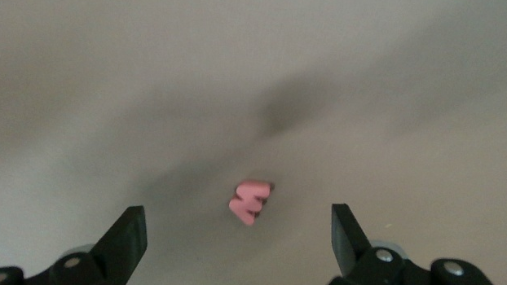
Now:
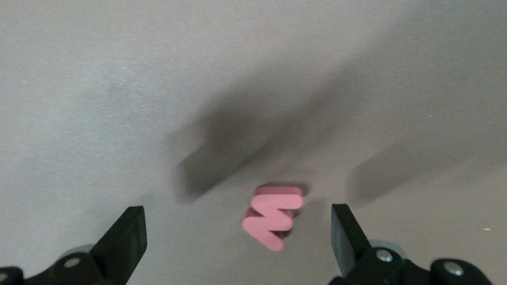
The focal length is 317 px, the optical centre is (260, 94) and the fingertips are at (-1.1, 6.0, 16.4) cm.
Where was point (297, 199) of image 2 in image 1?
[267, 190]
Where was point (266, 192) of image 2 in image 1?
[247, 184]
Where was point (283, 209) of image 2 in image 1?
[257, 196]
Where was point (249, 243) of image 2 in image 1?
[232, 218]
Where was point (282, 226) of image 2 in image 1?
[255, 208]
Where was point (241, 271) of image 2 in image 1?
[224, 238]
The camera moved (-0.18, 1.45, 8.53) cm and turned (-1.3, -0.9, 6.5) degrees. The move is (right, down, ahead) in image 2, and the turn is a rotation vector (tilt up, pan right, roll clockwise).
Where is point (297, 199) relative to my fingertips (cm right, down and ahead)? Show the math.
Same point in image 1: (267, 190)
Lens distortion: small, but the shift is too small to rely on once the turn is undone
Depth by eye ~ 15.6 cm
Right of the camera = (x - centre x) * depth / focal length = (297 - 260) * 15.6 / 317 = 1.8 cm
Down from the camera = (y - centre y) * depth / focal length = (199 - 94) * 15.6 / 317 = 5.2 cm
Offset = (right, down, depth) - fingertips = (1.8, 5.2, 15.6) - (-1.1, 6.0, 16.4) = (2.9, -0.8, -0.8) cm
Between the fingers? maybe
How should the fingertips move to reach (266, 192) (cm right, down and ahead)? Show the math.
Same point in image 1: (247, 184)
Lens distortion: small
Without the rotation = (247, 184) rotated by (1.3, 0.9, -6.5) degrees = (262, 177)
Parallax in y = 177 - 192 = -15 px
Pixels from centre = 177 - 94 = 83 px
Depth = (focal length * move down - pixels from centre * move ahead) / parallax = (317 * 1.45 - 83 * 8.53) / (-15) = (459.65 - 707.99) / (-15) = -248.34 / (-15) = 16.6 cm
Right of the camera = (x - centre x) * depth / focal length = (266 - 260) * 16.6 / 317 = 0.3 cm
Down from the camera = (y - centre y) * depth / focal length = (192 - 94) * 16.6 / 317 = 5.1 cm
Offset = (right, down, depth) - fingertips = (0.3, 5.1, 16.6) - (-1.1, 6.0, 16.4) = (1.4, -0.9, 0.2) cm
Between the fingers? yes
